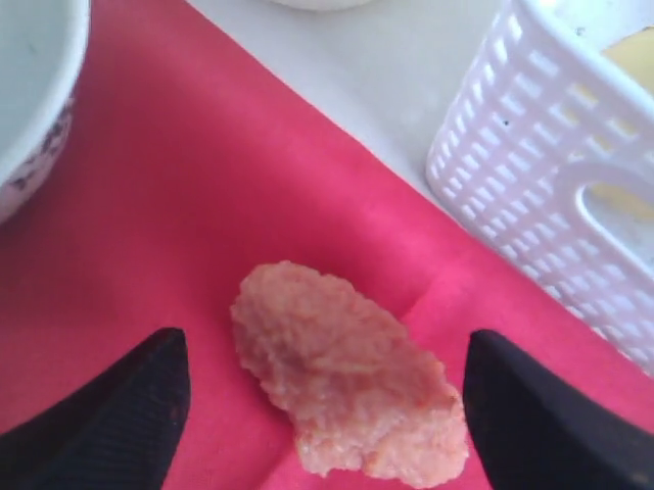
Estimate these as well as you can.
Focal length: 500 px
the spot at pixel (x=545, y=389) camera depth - 89 mm
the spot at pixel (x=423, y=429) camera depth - 125 mm
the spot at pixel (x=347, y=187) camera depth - 158 mm
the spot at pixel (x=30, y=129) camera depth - 108 mm
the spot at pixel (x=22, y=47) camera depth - 161 mm
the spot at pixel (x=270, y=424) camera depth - 139 mm
